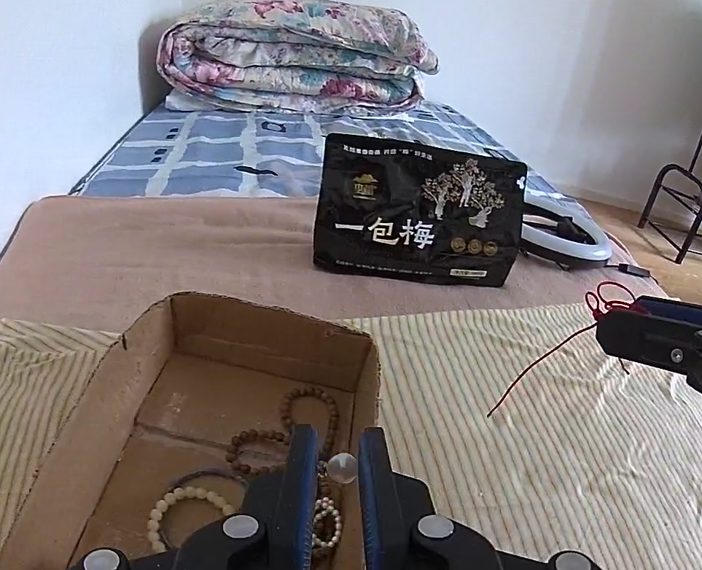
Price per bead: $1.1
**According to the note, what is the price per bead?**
$1.1

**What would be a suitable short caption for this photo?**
Robot gripper handling bracelets on a bed

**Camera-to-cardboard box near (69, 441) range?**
21.0 cm.

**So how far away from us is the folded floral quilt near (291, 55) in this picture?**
106.1 cm.

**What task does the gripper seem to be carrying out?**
Picking up or placing beaded jewellery

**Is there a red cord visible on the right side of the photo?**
Yes

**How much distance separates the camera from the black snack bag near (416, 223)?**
49.3 cm.

